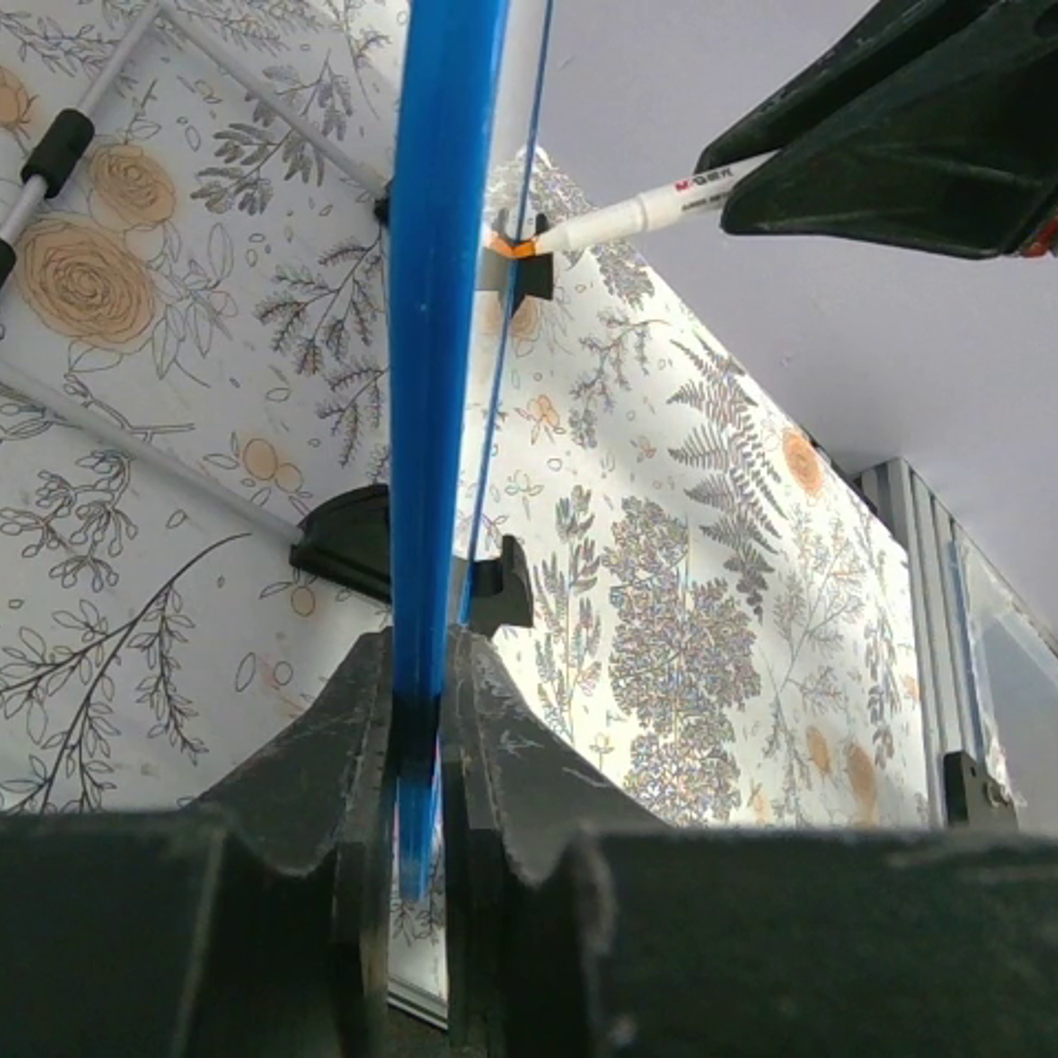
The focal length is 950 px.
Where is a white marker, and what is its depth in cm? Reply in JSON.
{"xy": [695, 197], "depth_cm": 24.0}
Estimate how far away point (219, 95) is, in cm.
30.3
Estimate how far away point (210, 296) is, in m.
0.273
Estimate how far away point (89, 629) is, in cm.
21.7
